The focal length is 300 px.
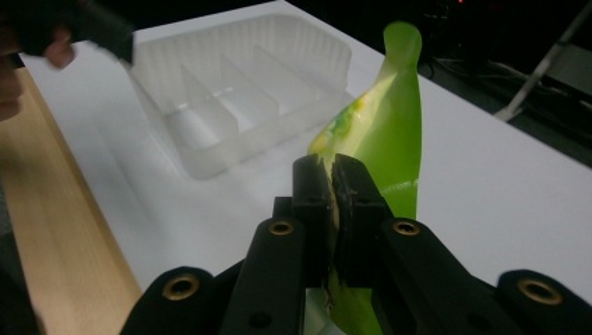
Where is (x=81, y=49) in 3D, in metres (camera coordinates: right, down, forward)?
(-0.334, -0.186, 0.471)

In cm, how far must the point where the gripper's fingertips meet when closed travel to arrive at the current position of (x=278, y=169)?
23.3

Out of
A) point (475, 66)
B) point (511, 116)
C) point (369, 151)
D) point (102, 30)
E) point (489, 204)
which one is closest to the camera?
point (369, 151)

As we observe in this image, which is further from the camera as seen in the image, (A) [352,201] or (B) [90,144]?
(B) [90,144]

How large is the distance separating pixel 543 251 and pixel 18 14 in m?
0.47

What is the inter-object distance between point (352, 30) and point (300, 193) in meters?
1.74

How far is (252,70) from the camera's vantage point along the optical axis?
43.6 centimetres

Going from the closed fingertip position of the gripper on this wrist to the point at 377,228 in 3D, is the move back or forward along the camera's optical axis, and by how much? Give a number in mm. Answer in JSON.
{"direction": "back", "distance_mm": 35}

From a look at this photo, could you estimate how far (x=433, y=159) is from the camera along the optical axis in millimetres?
379

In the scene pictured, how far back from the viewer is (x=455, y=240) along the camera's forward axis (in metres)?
0.30

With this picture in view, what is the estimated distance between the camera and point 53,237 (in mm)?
271

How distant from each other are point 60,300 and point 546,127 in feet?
6.67

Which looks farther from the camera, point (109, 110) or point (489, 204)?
point (109, 110)

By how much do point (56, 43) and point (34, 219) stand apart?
176 mm

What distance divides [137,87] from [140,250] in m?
0.16

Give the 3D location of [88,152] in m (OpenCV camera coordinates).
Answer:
(-0.230, -0.017, 0.336)

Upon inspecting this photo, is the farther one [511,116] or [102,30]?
[511,116]

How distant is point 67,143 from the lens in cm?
34.3

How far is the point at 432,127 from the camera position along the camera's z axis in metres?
0.42

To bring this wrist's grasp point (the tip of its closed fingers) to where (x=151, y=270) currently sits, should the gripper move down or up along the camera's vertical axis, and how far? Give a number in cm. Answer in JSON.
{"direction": "down", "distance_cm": 7.8}

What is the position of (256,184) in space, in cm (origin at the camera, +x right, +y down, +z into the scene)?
(-4.1, 1.8, 32.7)

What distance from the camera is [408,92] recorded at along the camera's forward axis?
13.8cm

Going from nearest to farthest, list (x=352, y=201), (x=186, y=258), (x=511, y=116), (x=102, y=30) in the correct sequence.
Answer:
(x=352, y=201)
(x=102, y=30)
(x=186, y=258)
(x=511, y=116)

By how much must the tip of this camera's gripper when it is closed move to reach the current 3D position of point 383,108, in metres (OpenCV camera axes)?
(0.031, -0.035, 0.024)

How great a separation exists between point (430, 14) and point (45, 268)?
194.1 centimetres

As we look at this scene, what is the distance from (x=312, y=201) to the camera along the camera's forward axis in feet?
0.27

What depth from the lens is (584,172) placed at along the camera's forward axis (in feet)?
1.27
